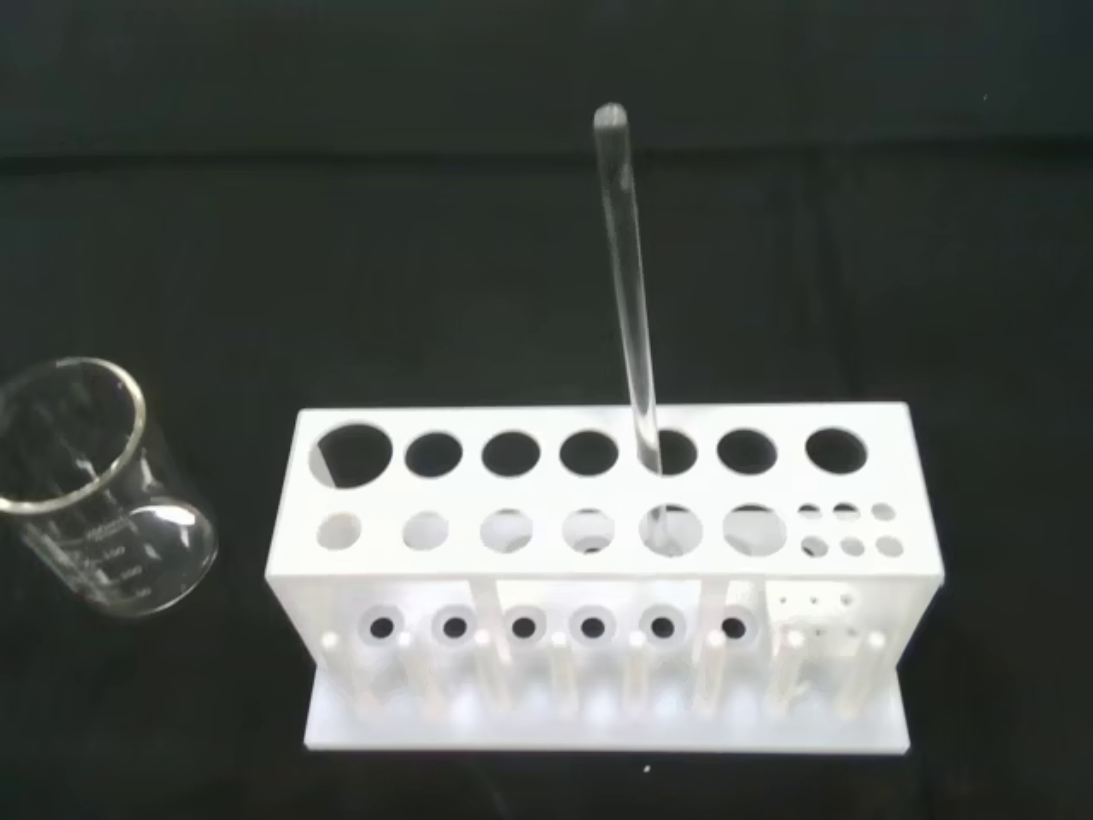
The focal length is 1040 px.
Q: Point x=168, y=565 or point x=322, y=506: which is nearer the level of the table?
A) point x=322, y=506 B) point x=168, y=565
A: B
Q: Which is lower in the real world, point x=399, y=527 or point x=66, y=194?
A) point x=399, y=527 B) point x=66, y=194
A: B
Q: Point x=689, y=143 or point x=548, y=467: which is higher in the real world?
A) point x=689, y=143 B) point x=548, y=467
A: B
